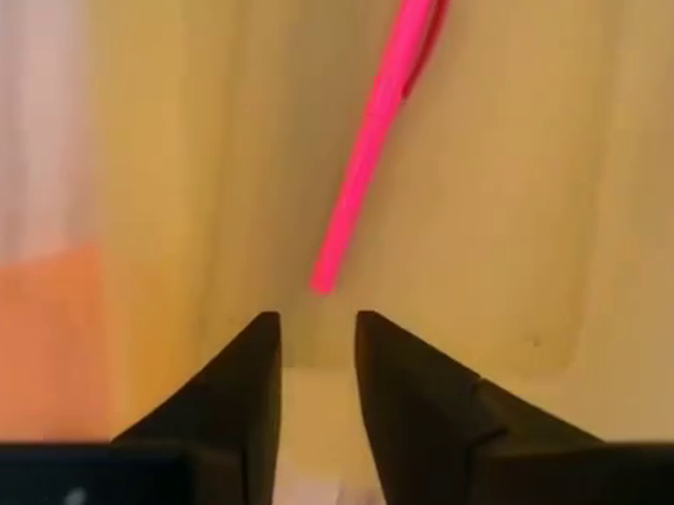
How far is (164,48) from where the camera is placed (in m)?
0.20

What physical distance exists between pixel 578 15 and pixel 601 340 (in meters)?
0.13

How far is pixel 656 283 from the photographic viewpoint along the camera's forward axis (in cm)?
22.9

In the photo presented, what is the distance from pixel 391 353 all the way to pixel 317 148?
14.0 centimetres

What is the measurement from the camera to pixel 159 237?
22.0cm

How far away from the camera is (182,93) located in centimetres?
20.7

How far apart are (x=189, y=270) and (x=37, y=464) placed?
197 millimetres

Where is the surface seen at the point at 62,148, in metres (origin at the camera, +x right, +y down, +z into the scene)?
(-0.115, -0.044, 0.211)

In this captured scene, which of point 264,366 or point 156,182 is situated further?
point 156,182

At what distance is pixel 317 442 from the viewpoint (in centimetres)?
24.5

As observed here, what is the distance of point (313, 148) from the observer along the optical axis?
213 mm

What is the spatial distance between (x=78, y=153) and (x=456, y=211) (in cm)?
15.7

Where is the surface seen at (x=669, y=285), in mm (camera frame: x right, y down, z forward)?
(131, 13, 229)

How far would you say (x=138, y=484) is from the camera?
0.03 metres

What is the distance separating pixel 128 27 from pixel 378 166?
0.11 metres

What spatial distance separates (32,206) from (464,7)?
0.629ft

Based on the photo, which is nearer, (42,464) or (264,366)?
(42,464)

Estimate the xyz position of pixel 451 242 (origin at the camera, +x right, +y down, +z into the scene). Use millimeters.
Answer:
(45, -4, 223)

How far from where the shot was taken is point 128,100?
20.7cm

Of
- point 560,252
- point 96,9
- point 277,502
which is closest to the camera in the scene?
point 96,9

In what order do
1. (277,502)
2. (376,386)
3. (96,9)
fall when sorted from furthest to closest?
(277,502), (96,9), (376,386)

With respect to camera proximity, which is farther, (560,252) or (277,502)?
(277,502)

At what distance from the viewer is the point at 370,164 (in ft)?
0.69
